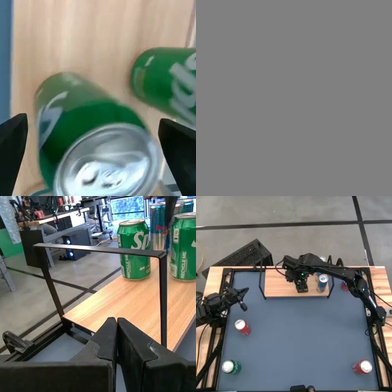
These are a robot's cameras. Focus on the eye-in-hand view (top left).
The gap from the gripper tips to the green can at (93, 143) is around 1.5 centimetres.
